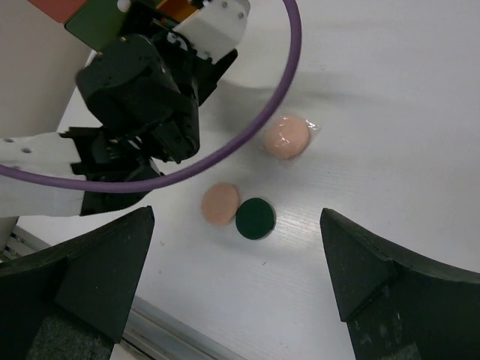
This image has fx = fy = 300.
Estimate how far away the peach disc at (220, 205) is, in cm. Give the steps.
Real size ≈ 5.8 cm
Opposite edges: (220, 183), (220, 225)
Size in the image = 225 − 183 = 42 px
Depth = focal length × real size ÷ size in the image = 300 × 5.8 ÷ 42 = 41.4 cm
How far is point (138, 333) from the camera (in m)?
0.41
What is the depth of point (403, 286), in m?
0.07
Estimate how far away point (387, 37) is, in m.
0.37
